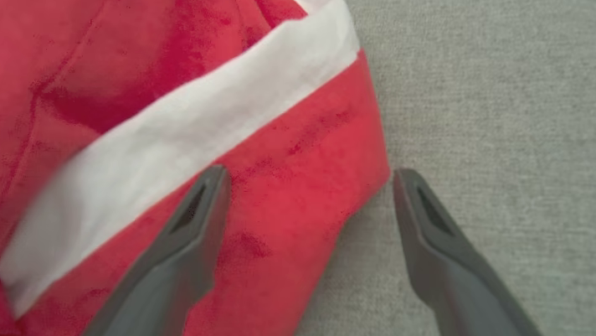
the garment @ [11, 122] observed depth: 8 cm.
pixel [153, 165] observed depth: 10 cm.
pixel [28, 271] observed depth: 10 cm.
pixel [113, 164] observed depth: 10 cm.
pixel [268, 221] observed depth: 10 cm.
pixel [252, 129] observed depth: 11 cm.
